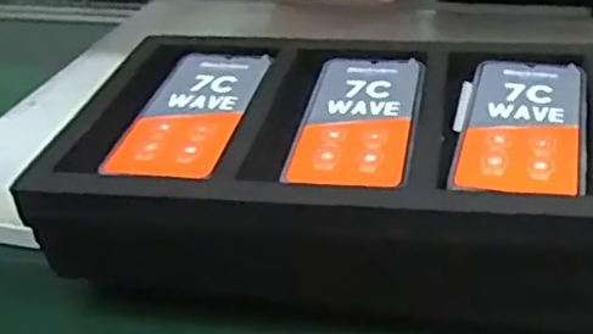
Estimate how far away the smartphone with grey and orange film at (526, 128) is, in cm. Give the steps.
Endpoints: (457, 142), (586, 141)
Actual size ~ 8.6 cm
Apparent size = sqrt((586 - 457)**2 + (142 - 141)**2) = 129 px
Focal length ~ 730 px
Depth = focal length * actual size / apparent size = 730 * 8.6 / 129 = 48.7 cm
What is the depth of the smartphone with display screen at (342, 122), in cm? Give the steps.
Endpoints: (280, 180), (421, 64)
Actual size ~ 12.4 cm
Apparent size = sqrt((421 - 280)**2 + (180 - 64)**2) = 183 px
Depth = focal length * actual size / apparent size = 730 * 12.4 / 183 = 49.5 cm
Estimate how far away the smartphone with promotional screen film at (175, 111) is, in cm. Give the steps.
Endpoints: (100, 172), (270, 58)
Actual size ~ 14.5 cm
Apparent size = sqrt((270 - 100)**2 + (172 - 58)**2) = 205 px
Depth = focal length * actual size / apparent size = 730 * 14.5 / 205 = 51.6 cm
